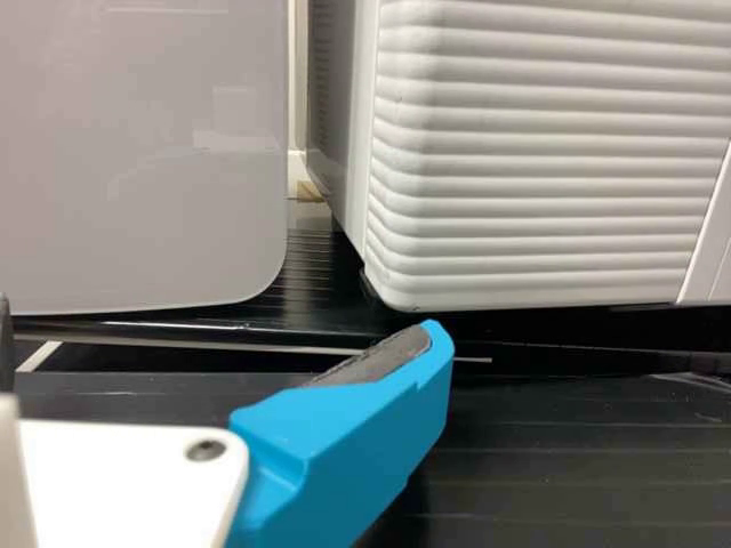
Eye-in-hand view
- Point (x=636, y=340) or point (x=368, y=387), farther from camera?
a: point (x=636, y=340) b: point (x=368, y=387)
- a
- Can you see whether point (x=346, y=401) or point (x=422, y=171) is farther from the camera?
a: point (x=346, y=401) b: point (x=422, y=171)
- b
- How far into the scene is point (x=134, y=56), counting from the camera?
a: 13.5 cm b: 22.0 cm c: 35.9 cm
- b
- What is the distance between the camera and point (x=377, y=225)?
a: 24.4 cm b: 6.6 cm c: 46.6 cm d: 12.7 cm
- a
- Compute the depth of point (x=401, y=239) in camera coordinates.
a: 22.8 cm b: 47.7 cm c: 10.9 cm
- a
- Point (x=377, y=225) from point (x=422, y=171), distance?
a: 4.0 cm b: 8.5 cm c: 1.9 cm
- a
